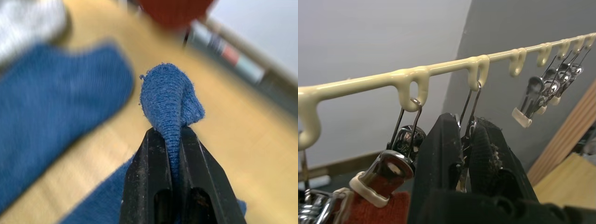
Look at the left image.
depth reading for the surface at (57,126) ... 14.7 cm
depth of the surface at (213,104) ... 16.2 cm
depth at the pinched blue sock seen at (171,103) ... 8.5 cm
